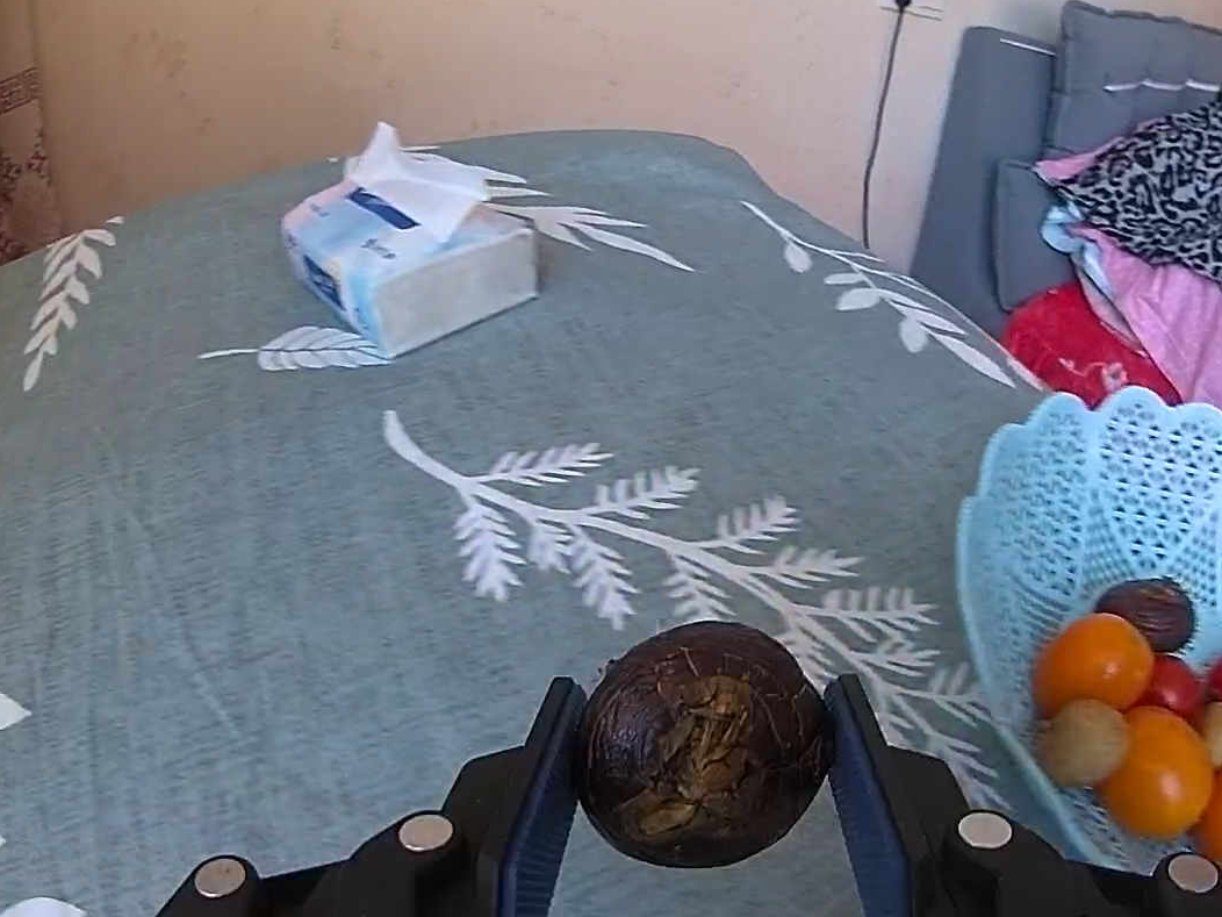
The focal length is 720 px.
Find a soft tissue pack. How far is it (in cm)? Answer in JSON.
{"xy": [399, 246], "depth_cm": 29.3}
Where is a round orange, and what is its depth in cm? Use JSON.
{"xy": [1102, 660], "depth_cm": 19.0}
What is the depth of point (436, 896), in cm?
6.6
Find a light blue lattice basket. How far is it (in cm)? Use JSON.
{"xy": [1141, 487], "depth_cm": 25.9}
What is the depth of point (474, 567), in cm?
23.5
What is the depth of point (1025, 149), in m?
1.332
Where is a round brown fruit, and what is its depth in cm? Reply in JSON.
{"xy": [702, 754], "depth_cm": 9.7}
